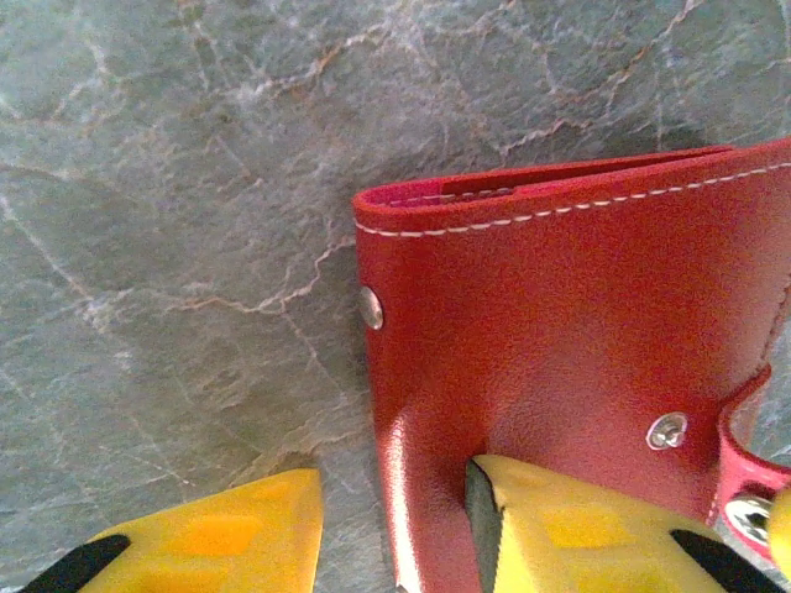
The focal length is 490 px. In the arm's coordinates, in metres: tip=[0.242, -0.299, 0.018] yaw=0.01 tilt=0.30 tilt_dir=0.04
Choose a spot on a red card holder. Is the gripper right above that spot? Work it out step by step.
Red card holder: at (564, 305)
Spot straight below the gripper: (395, 477)
Gap right in the image ≈ 0.024 m
Gap up in the image ≈ 0.039 m
Image right, in the arm's axes = (cos(yaw), sin(yaw)) = (cos(0.01), sin(0.01)) = (1.000, 0.010)
Image up, in the arm's axes = (-sin(yaw), cos(yaw)) = (-0.010, 1.000)
Move = gap right * image right + gap up * image up = 0.024 * (1.000, 0.010) + 0.039 * (-0.010, 1.000) = (0.024, 0.039) m
New position = tip + move = (0.242, -0.299) + (0.024, 0.039) = (0.266, -0.260) m
Length of the move = sqrt(0.024^2 + 0.039^2) = 0.046 m
Lined up (within 0.02 m)? 0.046 >= 0.02, so no
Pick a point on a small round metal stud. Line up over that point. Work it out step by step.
Small round metal stud: at (372, 309)
Spot straight below the gripper: (395, 477)
Gap right in the image ≈ -0.005 m
Gap up in the image ≈ 0.040 m
Image right, in the arm's axes = (cos(yaw), sin(yaw)) = (cos(0.01), sin(0.01)) = (1.000, 0.010)
Image up, in the arm's axes = (-sin(yaw), cos(yaw)) = (-0.010, 1.000)
Move = gap right * image right + gap up * image up = -0.005 * (1.000, 0.010) + 0.040 * (-0.010, 1.000) = (-0.005, 0.040) m
New position = tip + move = (0.242, -0.299) + (-0.005, 0.040) = (0.237, -0.259) m
Length of the move = sqrt((-0.005)^2 + 0.040^2) = 0.040 m
Lined up to begin with (within 0.02 m)? 0.040 >= 0.02, so no
